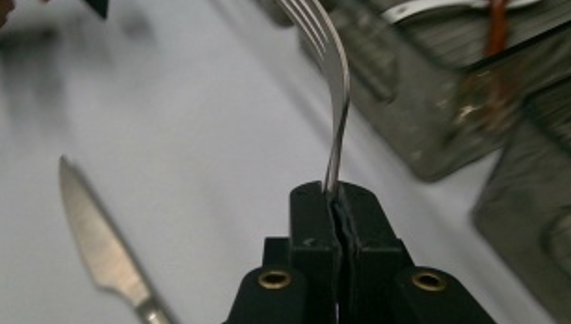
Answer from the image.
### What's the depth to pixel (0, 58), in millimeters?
348 mm

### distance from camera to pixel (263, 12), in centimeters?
33.9 cm

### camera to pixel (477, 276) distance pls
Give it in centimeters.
18.0 cm

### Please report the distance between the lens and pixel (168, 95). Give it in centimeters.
28.8 cm

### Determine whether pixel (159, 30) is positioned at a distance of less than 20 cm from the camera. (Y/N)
N

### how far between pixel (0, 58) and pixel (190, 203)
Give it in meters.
0.250 m

